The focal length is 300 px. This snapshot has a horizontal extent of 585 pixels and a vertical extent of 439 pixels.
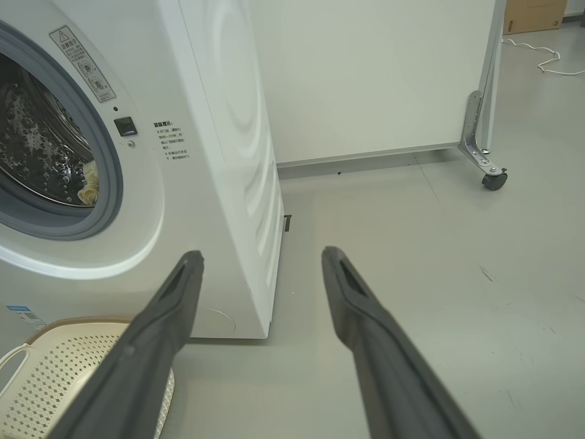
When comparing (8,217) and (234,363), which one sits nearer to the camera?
(8,217)

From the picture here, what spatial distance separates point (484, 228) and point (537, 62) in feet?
4.93

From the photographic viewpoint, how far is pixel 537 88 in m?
1.44

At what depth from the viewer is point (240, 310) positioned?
1.739 feet

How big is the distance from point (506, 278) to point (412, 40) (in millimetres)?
651

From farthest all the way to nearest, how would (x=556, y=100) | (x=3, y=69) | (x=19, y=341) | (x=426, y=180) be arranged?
(x=556, y=100), (x=426, y=180), (x=19, y=341), (x=3, y=69)

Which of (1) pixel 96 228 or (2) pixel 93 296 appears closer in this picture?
(1) pixel 96 228

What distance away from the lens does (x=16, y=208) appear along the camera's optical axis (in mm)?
465

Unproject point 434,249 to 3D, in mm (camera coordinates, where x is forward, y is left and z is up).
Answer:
(768, -345, -74)

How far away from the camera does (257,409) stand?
1.685 ft

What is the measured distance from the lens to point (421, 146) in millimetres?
1028

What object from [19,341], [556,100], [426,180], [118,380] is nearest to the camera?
[118,380]

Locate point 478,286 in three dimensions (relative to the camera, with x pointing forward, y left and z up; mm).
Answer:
(674, -395, -143)

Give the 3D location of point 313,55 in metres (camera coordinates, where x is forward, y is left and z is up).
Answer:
(0.845, -0.058, 0.461)

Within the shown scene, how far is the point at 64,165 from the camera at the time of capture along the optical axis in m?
0.55

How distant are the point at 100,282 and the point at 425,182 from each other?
3.063 ft

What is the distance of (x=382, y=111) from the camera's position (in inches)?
37.52

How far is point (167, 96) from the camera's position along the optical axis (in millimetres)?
303

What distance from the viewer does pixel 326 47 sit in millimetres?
836

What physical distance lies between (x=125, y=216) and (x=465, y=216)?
0.83m

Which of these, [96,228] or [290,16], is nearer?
[96,228]

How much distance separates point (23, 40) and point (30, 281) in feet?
1.49

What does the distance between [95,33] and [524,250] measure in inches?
35.35
